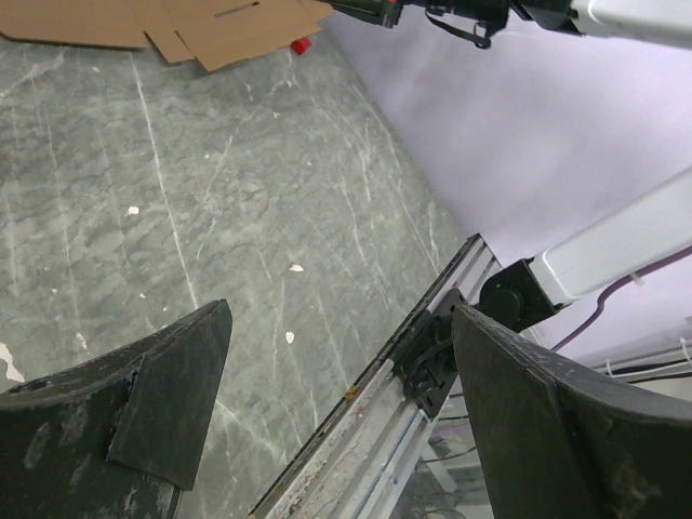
Q: What is the projected distance from the fingertips to the cardboard at <220, 32> along the approach direction in centimetres? Return JSON.
A: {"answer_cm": 39.1}
Q: lateral offset of the cardboard at <220, 32> from the gripper fingers in centimetres? Return JSON. Positive means right.
A: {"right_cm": -13.9}
